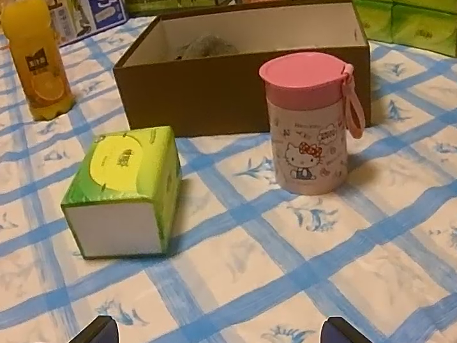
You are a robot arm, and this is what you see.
**Question:** Scanning the image from left to right, is the pink Hello Kitty cup passed before the orange juice bottle near (x=36, y=57)?
**Answer:** no

**Question:** Which direction would be a mistaken instruction for sliding from the pink Hello Kitty cup over to the orange juice bottle near (x=36, y=57) in this image, right or left?
**Answer:** right

